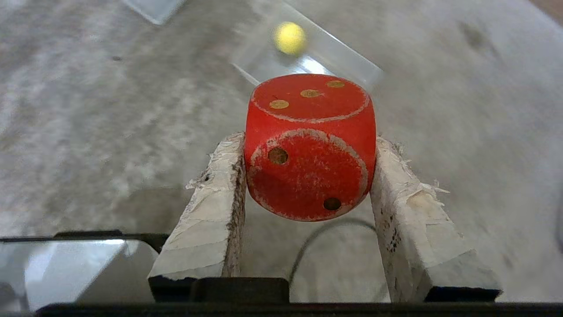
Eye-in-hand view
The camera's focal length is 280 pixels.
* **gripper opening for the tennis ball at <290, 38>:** 7 cm
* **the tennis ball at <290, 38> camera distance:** 62 cm
